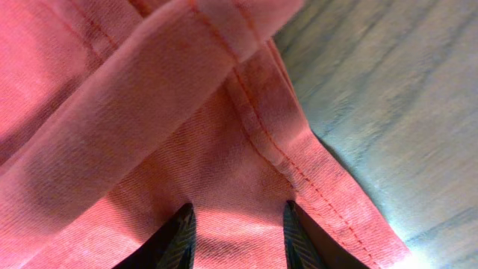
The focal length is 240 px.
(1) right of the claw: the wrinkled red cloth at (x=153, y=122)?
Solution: Nope.
